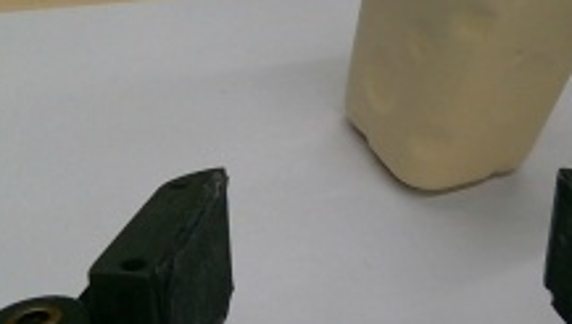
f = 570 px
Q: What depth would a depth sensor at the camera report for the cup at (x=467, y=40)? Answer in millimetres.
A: Approx. 214 mm.
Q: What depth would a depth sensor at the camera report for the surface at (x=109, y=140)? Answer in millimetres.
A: Approx. 287 mm.
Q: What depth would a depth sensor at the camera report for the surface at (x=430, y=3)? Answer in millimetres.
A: Approx. 221 mm.
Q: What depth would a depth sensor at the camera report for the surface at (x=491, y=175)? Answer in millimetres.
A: Approx. 278 mm.
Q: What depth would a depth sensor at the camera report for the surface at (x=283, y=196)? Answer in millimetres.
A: Approx. 267 mm.
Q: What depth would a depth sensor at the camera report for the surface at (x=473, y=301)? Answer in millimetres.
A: Approx. 228 mm.
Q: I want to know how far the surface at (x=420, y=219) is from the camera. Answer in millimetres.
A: Approx. 262 mm.
